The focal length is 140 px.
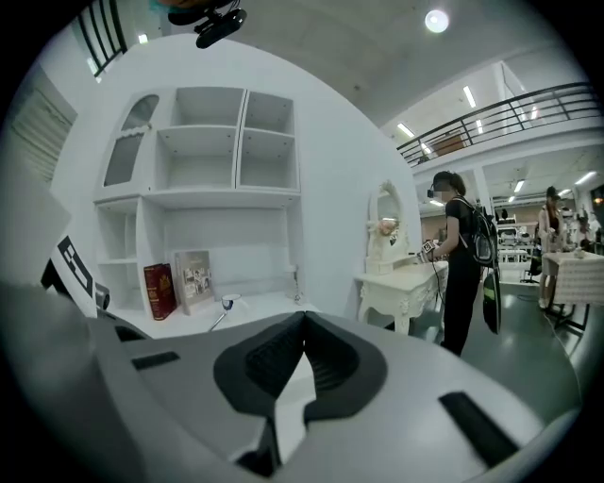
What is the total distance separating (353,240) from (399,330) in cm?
72.8

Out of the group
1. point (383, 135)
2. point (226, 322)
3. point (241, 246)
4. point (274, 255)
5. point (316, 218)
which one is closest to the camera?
point (226, 322)

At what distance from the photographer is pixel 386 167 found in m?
1.401

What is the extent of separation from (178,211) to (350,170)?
1.267 meters

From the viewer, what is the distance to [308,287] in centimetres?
66.9

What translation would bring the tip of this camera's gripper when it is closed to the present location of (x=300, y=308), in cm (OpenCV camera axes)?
(-1.3, 24.6, 48.7)

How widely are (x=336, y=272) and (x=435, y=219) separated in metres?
5.688

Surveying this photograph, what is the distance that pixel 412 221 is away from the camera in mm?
1623

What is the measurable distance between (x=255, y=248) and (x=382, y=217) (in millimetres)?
1175

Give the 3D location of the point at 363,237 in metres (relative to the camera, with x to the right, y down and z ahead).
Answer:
(0.501, -0.034, 1.164)

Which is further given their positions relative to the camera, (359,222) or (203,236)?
(359,222)

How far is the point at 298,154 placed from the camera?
25.58 inches

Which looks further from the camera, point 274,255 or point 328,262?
point 328,262

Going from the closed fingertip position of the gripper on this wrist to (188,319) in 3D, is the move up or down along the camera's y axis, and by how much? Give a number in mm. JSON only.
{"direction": "down", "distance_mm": 272}

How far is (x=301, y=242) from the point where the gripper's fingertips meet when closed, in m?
0.564

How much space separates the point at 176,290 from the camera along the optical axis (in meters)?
0.567

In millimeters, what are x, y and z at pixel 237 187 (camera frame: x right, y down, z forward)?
(-279, -223, 534)

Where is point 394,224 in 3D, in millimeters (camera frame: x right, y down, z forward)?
(730, -142, 1056)

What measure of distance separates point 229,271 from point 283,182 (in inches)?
24.13

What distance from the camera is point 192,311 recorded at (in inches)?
19.51

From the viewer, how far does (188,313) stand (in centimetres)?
47.9

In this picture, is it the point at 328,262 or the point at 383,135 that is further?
the point at 383,135

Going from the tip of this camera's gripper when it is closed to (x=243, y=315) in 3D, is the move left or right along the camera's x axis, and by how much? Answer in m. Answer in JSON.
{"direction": "left", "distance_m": 0.231}

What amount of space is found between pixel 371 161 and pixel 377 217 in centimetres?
61.0

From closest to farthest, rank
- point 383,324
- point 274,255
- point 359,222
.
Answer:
point 274,255, point 359,222, point 383,324

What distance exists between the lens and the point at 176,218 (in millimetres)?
603

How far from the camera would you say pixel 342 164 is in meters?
1.077
